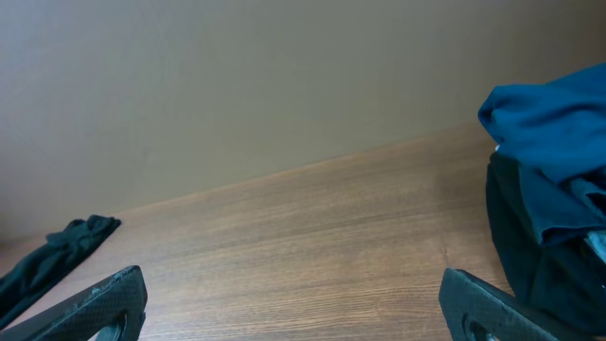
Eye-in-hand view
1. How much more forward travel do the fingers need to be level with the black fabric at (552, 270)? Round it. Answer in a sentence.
It's 12 cm.
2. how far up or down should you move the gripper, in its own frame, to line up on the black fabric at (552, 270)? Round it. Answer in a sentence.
The gripper should go 11 cm down.
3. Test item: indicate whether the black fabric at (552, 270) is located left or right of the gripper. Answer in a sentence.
It's right for the black fabric at (552, 270).
